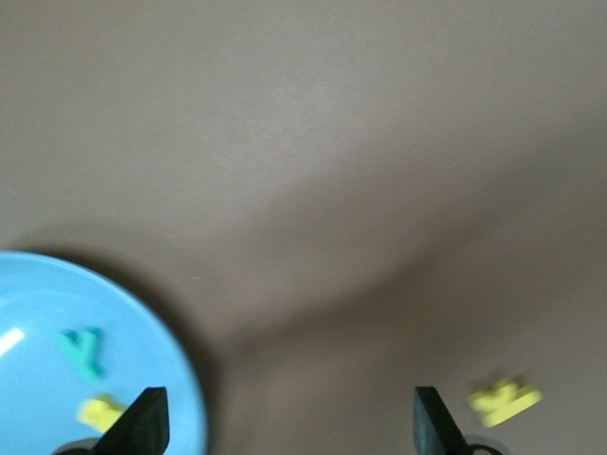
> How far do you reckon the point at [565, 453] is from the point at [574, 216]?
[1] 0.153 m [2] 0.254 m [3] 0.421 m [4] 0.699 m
1
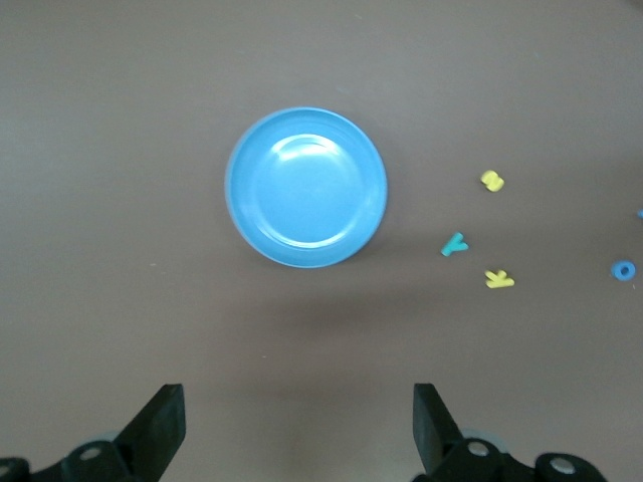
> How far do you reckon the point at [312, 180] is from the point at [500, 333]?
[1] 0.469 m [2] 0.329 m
2
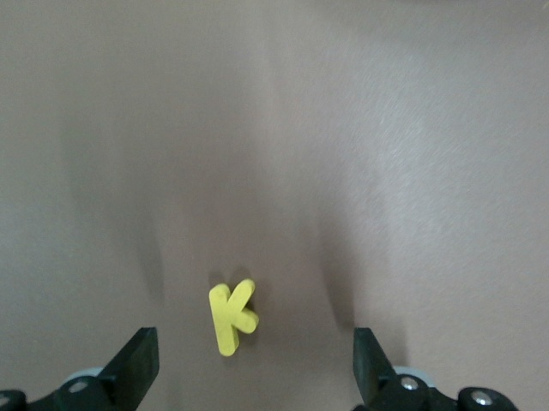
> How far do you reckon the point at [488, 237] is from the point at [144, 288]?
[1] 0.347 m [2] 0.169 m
2
